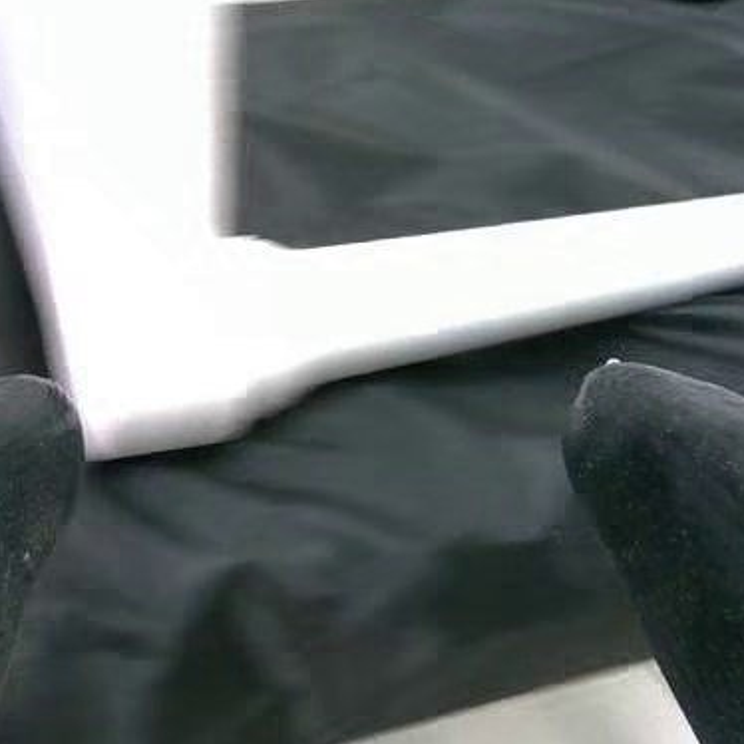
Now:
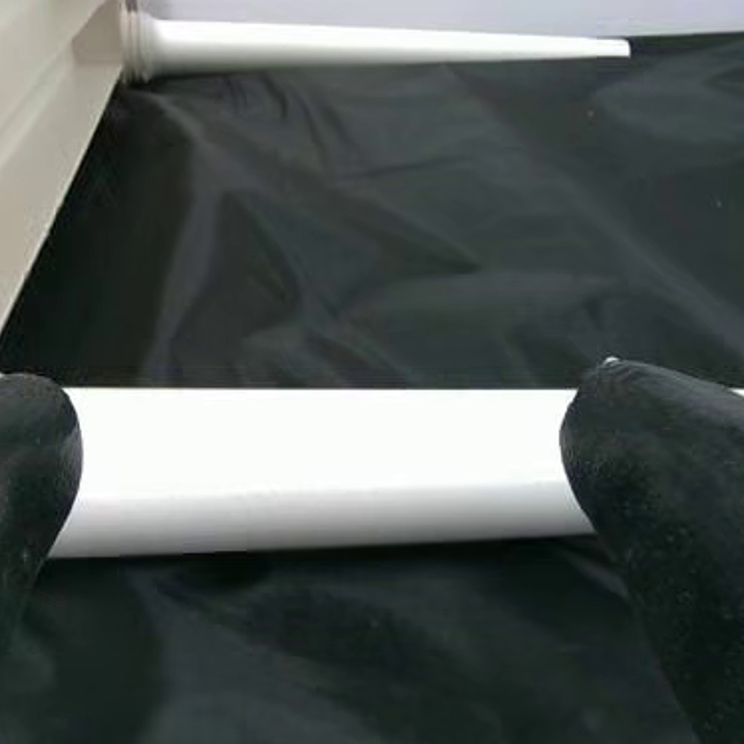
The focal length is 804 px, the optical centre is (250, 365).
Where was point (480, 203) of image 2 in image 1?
[431, 108]
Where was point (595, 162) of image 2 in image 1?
[489, 69]
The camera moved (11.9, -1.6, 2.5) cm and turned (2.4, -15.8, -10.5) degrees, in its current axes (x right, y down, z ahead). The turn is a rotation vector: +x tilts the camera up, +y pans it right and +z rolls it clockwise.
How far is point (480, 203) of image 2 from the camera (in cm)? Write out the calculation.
Same point in image 1: (431, 108)
Lens distortion: small
Corrected for the turn = (431, 108) rotated by (-2.4, 15.8, 10.5) degrees = (729, 180)
Disparity in x = 729 - 480 = 249 px
Pixels from centre = 729 - 250 = 479 px
Depth = (focal length * move right - pixels from centre * move ahead) / disparity = (804 * 11.9 - 479 * 2.5) / 249 = (9567.6 - 1197.5) / 249 = 8370.1 / 249 = 33.6 cm
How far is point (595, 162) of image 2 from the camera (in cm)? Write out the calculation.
Same point in image 1: (489, 69)
Lens distortion: small
Corrected for the turn = (489, 69) rotated by (-2.4, 15.8, 10.5) degrees = (809, 144)
Disparity in x = 809 - 595 = 214 px
Pixels from centre = 809 - 250 = 559 px
Depth = (focal length * move right - pixels from centre * move ahead) / disparity = (804 * 11.9 - 559 * 2.5) / 214 = (9567.6 - 1397.5) / 214 = 8170.1 / 214 = 38.2 cm
